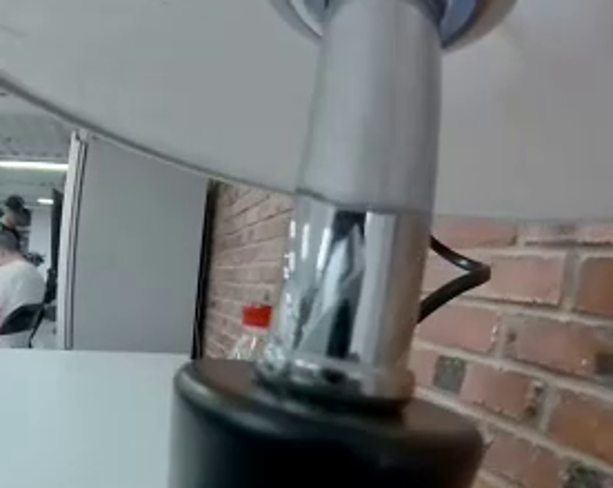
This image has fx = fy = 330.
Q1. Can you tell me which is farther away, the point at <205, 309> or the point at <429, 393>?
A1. The point at <205, 309>

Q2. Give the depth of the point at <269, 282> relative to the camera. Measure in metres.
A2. 0.845 m

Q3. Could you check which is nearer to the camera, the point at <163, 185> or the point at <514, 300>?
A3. The point at <514, 300>

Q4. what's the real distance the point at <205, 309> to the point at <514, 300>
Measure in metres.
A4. 1.260 m

